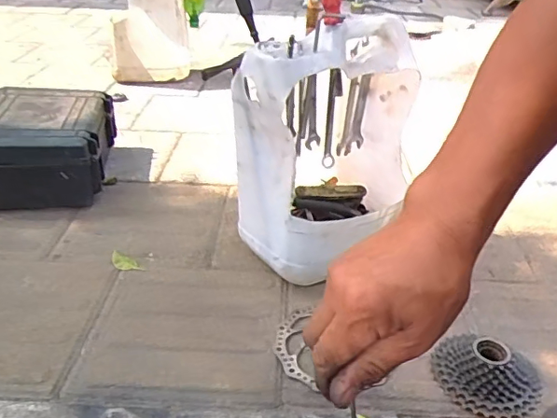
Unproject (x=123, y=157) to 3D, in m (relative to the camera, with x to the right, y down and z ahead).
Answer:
(-0.302, -0.101, 1.052)

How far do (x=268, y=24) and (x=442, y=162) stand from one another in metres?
1.99

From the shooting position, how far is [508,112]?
13.26 inches

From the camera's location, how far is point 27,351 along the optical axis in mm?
637

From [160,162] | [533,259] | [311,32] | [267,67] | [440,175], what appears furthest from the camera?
[160,162]

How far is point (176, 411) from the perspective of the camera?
0.58 meters

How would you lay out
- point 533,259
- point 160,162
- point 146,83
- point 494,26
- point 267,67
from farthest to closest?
point 494,26 → point 146,83 → point 160,162 → point 533,259 → point 267,67

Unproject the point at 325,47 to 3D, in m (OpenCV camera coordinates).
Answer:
(0.055, -0.192, 0.637)

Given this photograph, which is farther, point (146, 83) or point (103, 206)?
point (146, 83)

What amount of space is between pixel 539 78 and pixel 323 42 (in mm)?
354

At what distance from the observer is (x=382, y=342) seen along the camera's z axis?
353 mm

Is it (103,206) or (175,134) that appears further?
(175,134)

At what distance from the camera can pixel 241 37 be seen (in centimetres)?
177.9

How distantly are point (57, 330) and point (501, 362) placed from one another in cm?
53.3

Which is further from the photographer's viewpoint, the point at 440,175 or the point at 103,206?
the point at 103,206

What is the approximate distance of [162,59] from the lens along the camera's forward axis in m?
1.39

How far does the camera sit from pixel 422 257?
34.9 centimetres

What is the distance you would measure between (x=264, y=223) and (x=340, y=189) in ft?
0.55

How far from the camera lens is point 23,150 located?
2.686 feet

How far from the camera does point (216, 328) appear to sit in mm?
691

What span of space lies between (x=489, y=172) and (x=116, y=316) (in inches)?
20.43

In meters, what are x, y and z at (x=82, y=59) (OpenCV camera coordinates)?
(-0.567, -0.434, 1.561)

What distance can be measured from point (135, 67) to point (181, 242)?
2.333 feet
